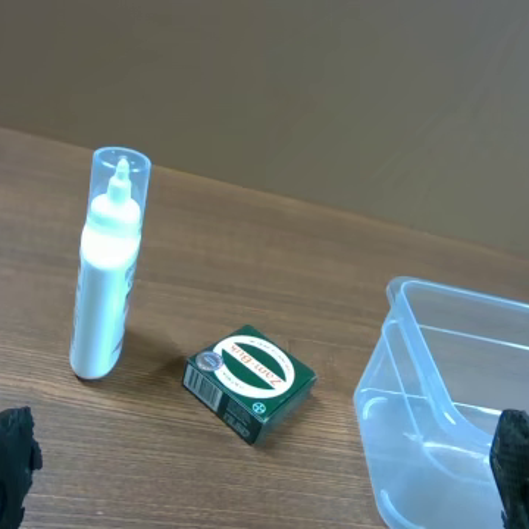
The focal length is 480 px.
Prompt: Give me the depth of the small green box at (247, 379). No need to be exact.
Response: Roughly 0.30 meters from the viewpoint.

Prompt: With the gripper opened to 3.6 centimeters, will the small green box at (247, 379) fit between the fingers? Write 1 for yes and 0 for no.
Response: 0

